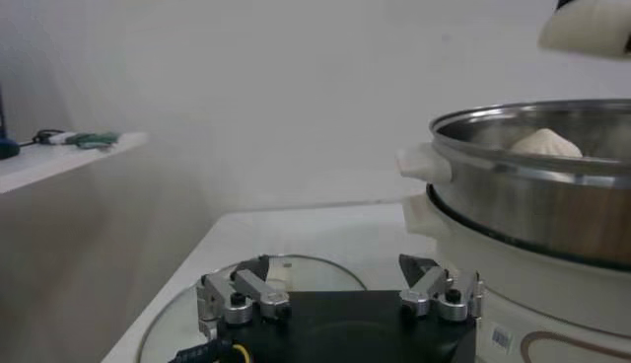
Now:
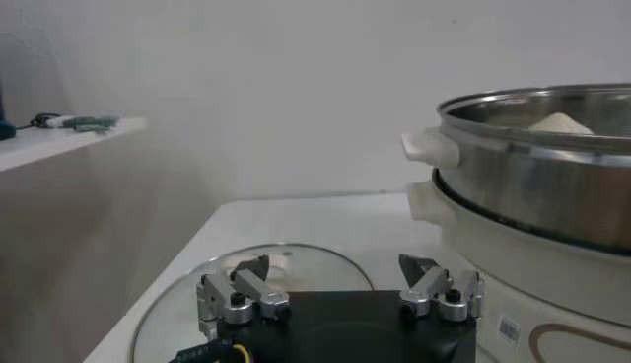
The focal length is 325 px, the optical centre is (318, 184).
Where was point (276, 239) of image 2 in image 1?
[276, 250]
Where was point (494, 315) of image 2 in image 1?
[487, 324]
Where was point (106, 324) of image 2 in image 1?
[105, 336]
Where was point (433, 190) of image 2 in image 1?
[427, 204]
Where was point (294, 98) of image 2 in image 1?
[291, 111]
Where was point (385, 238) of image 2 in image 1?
[382, 248]
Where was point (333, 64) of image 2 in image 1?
[329, 79]
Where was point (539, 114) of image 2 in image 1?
[527, 129]
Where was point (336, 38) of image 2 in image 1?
[332, 54]
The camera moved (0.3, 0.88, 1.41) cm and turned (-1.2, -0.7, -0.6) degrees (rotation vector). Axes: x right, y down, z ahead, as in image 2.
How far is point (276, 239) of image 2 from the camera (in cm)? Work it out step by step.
Match in image 1: (276, 250)
Lens distortion: small
With the camera's turn undone = (276, 250) rotated by (1.2, 0.7, 0.6) degrees = (280, 242)
Shift in x = 280 − 276 = 4 px, too small to triangulate
Depth by eye ≈ 55.2 cm
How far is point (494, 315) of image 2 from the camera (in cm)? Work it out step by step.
Match in image 1: (487, 324)
Lens distortion: small
With the camera's turn undone = (487, 324) rotated by (1.2, 0.7, 0.6) degrees = (489, 319)
Shift in x = 489 − 494 = -5 px, too small to triangulate
Depth by eye ≈ 27.6 cm
